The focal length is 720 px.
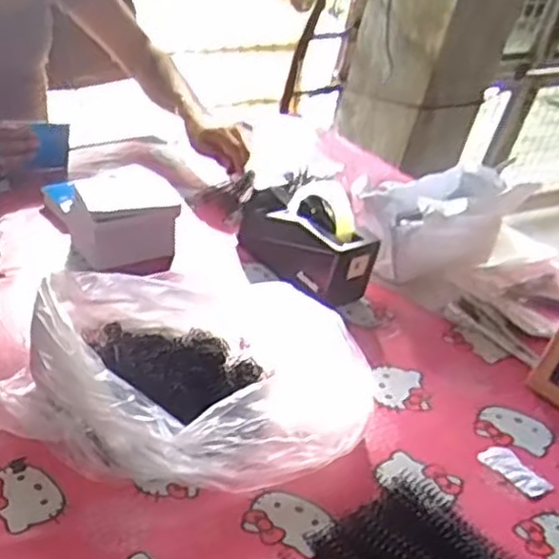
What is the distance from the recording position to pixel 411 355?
0.963 meters

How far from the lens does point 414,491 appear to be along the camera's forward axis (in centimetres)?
73.0

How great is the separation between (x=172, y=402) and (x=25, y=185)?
0.589 m

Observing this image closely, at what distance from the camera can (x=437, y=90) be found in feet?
8.327

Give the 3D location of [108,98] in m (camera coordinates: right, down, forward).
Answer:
(-0.386, -0.392, 1.649)

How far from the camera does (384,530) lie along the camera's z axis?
0.646 meters

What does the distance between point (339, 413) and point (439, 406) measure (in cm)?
14.4

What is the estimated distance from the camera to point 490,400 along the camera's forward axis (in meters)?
0.917

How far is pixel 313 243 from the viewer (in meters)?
1.017

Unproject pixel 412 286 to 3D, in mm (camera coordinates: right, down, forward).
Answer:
(184, 18, 1120)

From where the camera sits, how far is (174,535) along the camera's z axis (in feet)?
2.035

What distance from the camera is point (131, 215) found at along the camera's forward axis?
0.998m

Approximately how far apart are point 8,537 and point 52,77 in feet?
4.957

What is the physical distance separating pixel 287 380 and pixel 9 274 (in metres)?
0.414

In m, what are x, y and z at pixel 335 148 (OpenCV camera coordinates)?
(0.097, -0.250, 1.574)

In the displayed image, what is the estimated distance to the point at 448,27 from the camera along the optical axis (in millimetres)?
2426
